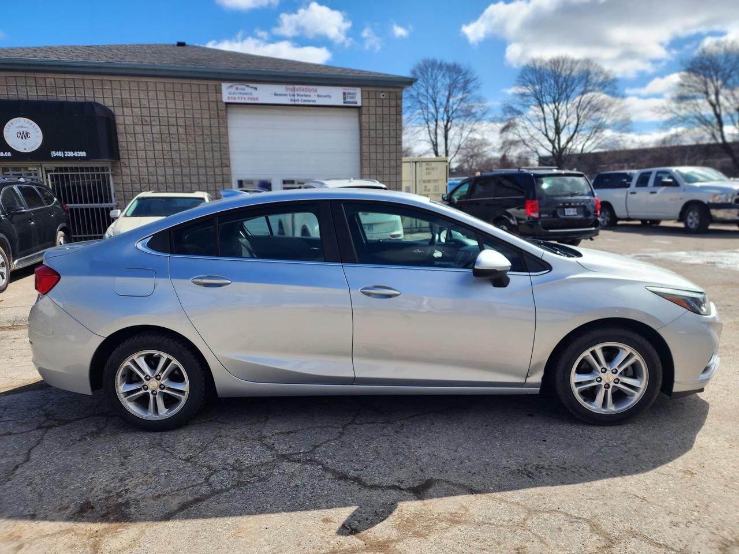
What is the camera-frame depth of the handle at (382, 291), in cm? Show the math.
Edge pixels: (360, 291), (399, 291)
Physical size parallel to the image plane ~ 22.3 cm
Size in pixels = 399 - 360 = 39 px
Focal length ~ 490 px
Distance from the camera = focal length * physical size / size in pixels = 490 * 22.3 / 39 = 280.2 cm
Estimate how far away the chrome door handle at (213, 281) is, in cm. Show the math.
Edge pixels: (191, 281), (230, 281)
Physical size parallel to the image plane ~ 22.8 cm
Size in pixels = 230 - 191 = 39 px
Distance from the camera = focal length * physical size / size in pixels = 490 * 22.8 / 39 = 286.5 cm
